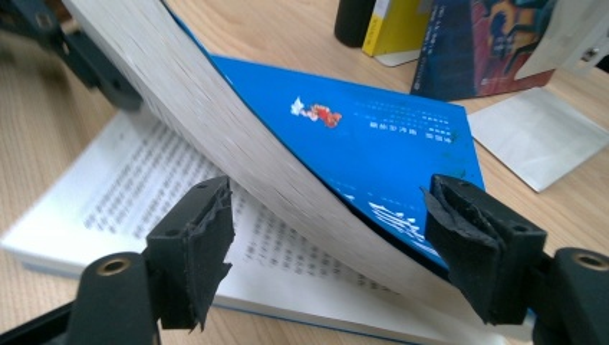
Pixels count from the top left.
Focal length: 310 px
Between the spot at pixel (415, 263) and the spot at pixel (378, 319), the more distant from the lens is the spot at pixel (378, 319).
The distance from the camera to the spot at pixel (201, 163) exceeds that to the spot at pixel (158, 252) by 13.1 centimetres.
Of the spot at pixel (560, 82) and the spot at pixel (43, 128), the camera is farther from the spot at pixel (560, 82).
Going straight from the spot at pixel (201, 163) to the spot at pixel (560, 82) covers 37.9 centimetres.
